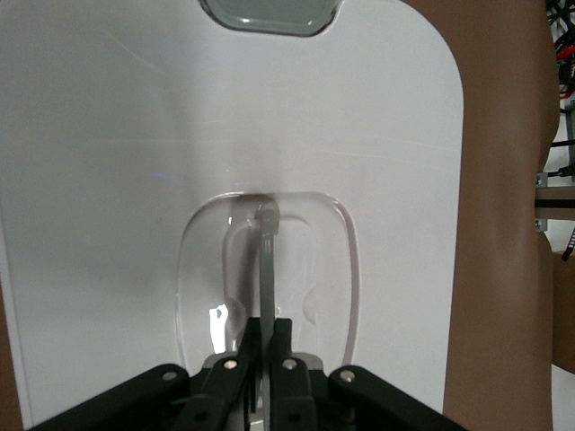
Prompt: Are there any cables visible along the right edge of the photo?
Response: Yes, some dark and red cables can be seen at the right edge.

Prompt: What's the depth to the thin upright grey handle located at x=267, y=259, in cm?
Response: 16.6 centimeters

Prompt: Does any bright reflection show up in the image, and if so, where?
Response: Yes, a bright white glare shows on the clear plastic piece, just above the gripper.

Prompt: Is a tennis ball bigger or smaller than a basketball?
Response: A tennis ball is much smaller than a basketball.

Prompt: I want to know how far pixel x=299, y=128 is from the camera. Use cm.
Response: 18.4 centimeters

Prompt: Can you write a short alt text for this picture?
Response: A black gripper points at a clear plastic piece and a thin grey bar on a white surface.

